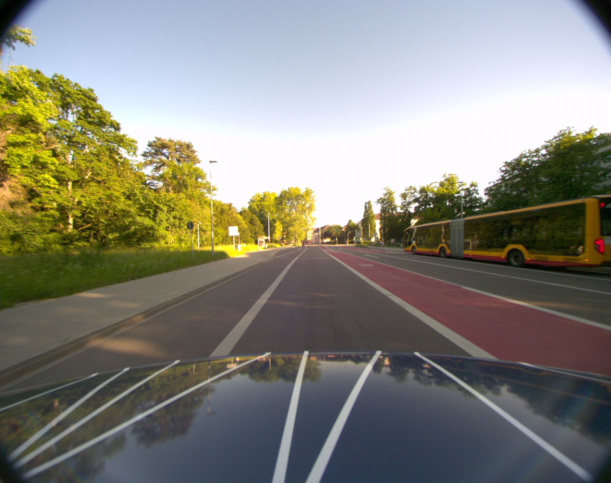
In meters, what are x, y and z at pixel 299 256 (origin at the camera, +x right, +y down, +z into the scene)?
(-0.88, 1.41, 24.60)

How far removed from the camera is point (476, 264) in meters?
14.5

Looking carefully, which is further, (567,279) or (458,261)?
(458,261)

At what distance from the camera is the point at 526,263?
440 inches

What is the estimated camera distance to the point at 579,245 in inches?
355

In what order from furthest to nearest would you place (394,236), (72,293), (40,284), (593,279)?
1. (394,236)
2. (593,279)
3. (72,293)
4. (40,284)

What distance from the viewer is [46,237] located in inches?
743

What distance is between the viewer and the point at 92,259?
9273mm

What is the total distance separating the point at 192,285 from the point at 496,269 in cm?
1516

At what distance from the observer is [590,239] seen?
28.2 feet

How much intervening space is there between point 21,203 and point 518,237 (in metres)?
37.8

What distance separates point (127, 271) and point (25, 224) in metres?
18.2

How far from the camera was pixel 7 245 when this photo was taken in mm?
16480

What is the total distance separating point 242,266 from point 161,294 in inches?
309

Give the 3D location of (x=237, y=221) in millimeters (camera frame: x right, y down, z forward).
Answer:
(-25113, -8220, 77918)

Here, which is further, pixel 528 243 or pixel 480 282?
pixel 528 243

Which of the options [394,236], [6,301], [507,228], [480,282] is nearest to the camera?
[6,301]

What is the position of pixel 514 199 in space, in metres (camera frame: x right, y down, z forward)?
(36.38, -7.76, 37.58)

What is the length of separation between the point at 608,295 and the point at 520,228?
375 inches

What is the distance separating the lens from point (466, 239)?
1594 cm

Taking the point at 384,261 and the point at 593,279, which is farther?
the point at 384,261

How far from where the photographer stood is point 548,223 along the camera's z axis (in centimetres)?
1038

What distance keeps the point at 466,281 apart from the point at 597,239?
5584mm
